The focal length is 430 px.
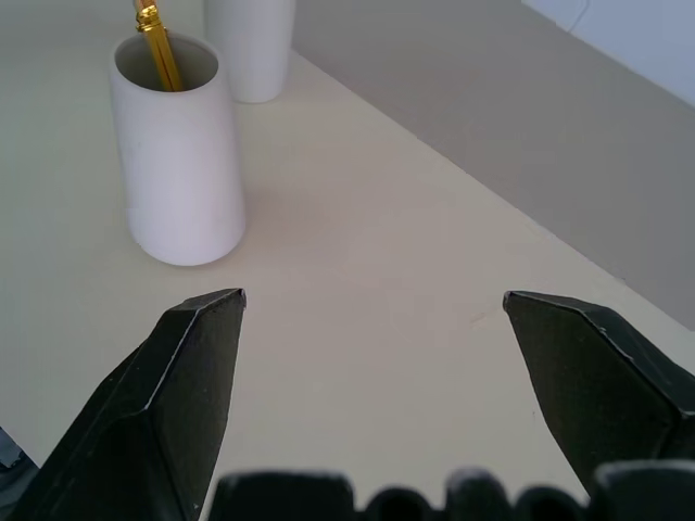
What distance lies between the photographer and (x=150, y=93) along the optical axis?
0.21m

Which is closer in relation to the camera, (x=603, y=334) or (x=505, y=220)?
(x=603, y=334)

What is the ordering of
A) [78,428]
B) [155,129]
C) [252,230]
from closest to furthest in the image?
[78,428], [155,129], [252,230]

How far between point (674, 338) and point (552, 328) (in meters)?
0.43

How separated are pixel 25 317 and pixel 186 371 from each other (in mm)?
272

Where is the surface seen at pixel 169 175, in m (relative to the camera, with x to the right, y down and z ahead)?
(-0.101, -0.049, 0.247)

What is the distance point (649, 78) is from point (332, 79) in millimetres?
464

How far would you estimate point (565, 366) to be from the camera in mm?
80

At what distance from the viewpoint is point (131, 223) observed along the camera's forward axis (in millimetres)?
296

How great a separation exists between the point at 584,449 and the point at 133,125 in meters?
0.24

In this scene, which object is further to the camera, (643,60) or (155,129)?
(643,60)

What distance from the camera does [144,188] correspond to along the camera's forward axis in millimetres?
258

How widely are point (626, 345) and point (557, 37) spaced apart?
30.20 inches

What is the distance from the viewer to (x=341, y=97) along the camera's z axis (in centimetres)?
47.4

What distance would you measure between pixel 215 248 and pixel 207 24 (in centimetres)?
20.5

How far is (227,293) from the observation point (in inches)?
3.84

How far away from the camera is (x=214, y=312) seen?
84 mm

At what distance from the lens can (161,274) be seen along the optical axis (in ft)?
1.02

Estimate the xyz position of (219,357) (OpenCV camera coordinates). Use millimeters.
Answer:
(-25, 20, 86)

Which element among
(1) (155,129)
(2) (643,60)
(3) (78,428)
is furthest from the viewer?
(2) (643,60)

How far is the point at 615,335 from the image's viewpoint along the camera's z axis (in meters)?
0.07

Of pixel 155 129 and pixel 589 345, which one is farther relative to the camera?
pixel 155 129

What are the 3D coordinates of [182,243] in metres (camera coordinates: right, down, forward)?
(-0.111, -0.011, 0.295)
